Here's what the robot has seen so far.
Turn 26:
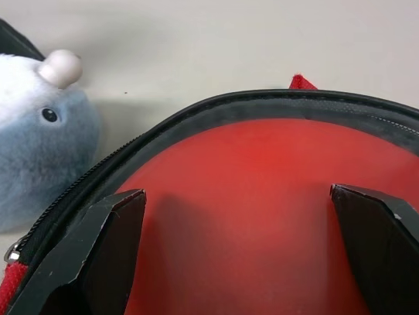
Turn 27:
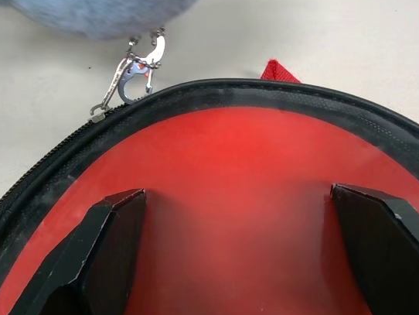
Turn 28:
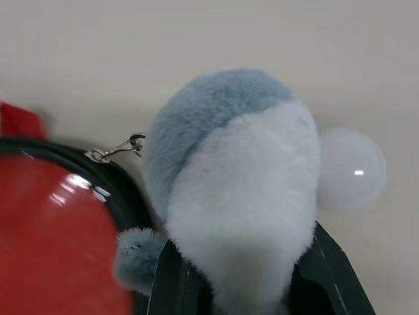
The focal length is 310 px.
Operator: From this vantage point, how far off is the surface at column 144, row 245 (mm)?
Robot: 78 millimeters
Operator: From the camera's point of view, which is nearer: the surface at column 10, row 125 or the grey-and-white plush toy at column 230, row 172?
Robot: The grey-and-white plush toy at column 230, row 172
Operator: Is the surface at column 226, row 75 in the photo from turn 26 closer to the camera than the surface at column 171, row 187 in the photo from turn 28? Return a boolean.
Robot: False
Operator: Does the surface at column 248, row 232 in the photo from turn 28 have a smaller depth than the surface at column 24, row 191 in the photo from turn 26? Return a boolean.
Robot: True
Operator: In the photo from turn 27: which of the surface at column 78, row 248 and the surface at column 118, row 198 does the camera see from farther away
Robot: The surface at column 118, row 198
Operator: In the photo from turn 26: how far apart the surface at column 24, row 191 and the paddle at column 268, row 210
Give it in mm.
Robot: 91 millimeters
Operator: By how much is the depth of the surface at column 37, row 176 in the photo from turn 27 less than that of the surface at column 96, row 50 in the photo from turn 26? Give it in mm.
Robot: 105 millimeters
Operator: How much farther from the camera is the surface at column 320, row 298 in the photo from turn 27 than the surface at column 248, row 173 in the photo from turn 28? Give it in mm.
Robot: 25 millimeters
